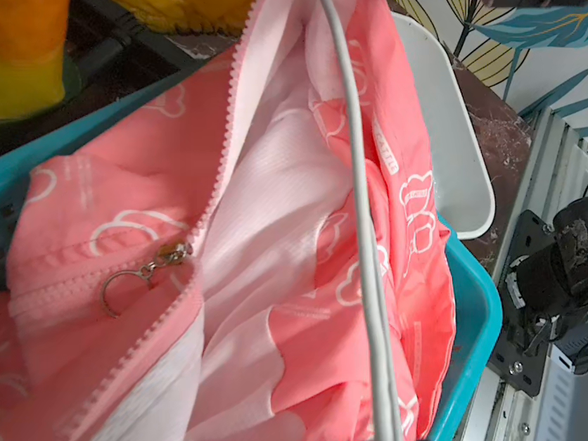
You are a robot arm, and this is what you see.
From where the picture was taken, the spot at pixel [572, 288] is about 0.375 metres away.
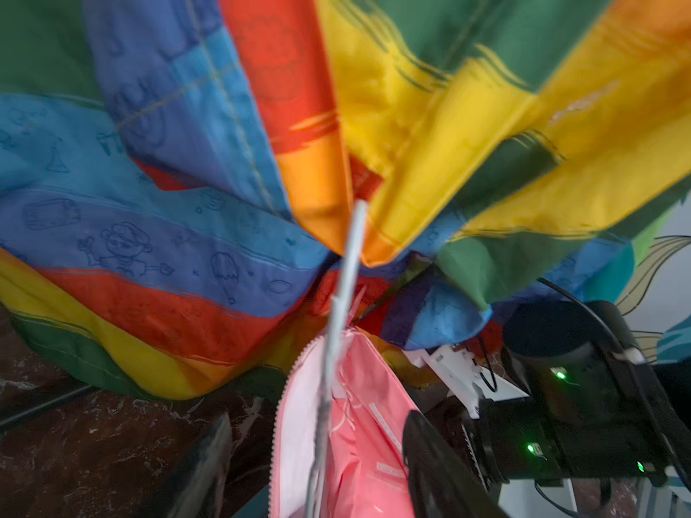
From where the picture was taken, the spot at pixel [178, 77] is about 0.076 metres away.
